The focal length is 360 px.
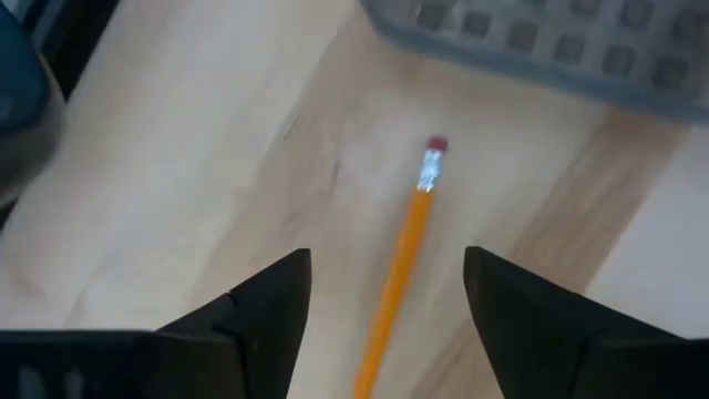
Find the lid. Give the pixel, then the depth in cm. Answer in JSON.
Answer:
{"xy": [532, 40], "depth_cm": 12.9}

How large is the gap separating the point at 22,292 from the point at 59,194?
5.0 cm

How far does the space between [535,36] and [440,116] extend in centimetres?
4.4

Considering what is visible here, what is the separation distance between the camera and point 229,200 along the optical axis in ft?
0.502

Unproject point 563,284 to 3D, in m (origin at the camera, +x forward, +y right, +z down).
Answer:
(0.133, 0.077, 0.030)

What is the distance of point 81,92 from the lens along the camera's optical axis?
6.43 inches

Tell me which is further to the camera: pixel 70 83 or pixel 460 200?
pixel 70 83

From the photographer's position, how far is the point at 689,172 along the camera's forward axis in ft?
0.416

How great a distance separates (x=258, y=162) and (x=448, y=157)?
7.8cm

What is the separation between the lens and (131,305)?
0.524 ft

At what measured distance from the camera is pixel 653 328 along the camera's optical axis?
0.200ft

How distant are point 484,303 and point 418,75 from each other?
91 mm

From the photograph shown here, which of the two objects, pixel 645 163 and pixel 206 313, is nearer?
pixel 206 313

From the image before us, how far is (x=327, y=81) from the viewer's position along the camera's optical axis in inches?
5.78

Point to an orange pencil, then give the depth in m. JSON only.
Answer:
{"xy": [412, 226], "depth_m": 0.141}

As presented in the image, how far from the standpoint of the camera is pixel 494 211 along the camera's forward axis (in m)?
0.137

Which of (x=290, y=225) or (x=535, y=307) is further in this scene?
(x=290, y=225)

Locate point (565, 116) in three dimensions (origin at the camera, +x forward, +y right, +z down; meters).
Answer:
(0.132, 0.077, -0.032)

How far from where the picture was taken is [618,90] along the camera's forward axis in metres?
0.125
